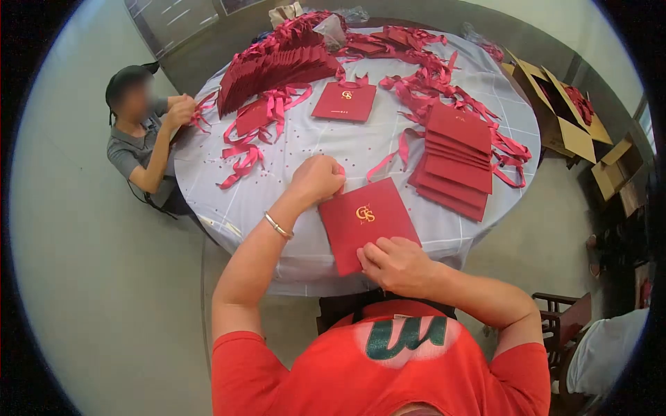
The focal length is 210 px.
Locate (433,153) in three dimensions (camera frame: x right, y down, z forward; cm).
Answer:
(17.4, -10.3, 35.2)

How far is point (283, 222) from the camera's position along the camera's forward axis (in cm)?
29.5

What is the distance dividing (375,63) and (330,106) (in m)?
0.297

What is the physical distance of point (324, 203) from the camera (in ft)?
1.276

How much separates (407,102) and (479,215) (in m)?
0.329

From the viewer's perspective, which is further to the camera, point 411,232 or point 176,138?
point 176,138

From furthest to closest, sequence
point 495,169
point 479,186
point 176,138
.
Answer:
point 176,138, point 495,169, point 479,186

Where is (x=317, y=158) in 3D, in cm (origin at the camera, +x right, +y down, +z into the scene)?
(-3.4, -8.5, 33.7)

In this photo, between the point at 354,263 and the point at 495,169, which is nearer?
the point at 354,263

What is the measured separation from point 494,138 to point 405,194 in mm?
297

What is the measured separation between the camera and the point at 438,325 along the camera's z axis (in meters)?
0.246

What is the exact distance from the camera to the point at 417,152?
16.15 inches

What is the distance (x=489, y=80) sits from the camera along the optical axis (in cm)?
47.7

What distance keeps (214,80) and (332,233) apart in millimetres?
949

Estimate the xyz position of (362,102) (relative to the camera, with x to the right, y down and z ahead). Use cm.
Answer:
(6.2, -27.0, 48.4)

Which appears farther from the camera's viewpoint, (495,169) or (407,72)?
(407,72)

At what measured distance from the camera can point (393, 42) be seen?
58.3 centimetres

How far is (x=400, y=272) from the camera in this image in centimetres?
26.0

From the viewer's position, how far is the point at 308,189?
308 millimetres

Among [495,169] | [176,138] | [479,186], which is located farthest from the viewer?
[176,138]

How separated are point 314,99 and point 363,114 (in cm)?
15.9

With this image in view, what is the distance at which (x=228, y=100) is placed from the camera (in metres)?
0.547

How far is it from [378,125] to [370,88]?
0.438 feet
